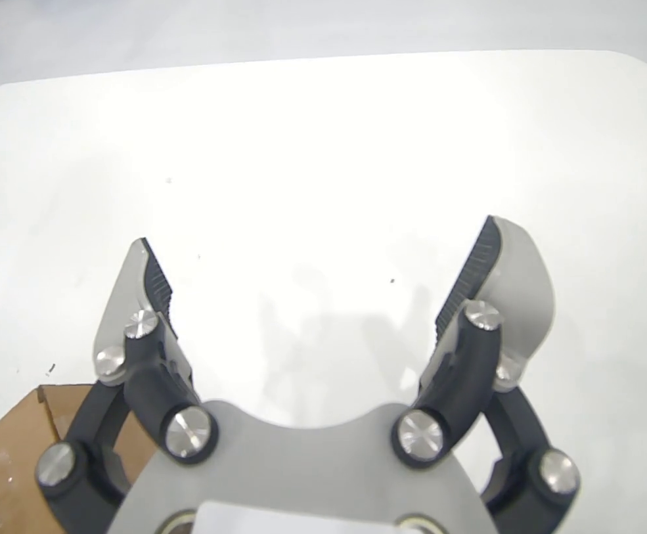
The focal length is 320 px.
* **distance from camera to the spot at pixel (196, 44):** 147 centimetres
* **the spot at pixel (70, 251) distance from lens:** 31 centimetres
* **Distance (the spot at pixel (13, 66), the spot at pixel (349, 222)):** 307 centimetres
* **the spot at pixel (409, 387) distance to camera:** 23 centimetres
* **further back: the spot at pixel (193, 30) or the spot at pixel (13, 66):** the spot at pixel (13, 66)
